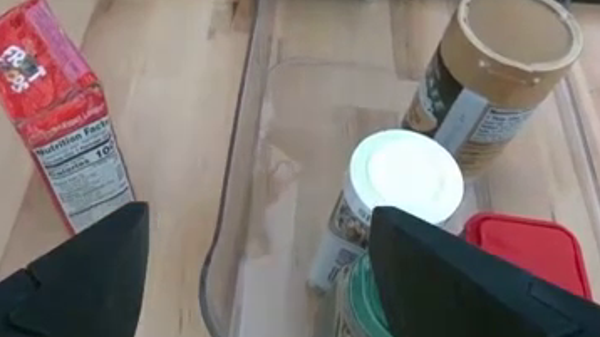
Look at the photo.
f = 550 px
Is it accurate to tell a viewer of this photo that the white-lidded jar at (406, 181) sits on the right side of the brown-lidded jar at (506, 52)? no
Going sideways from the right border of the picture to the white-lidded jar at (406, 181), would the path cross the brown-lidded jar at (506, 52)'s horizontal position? yes
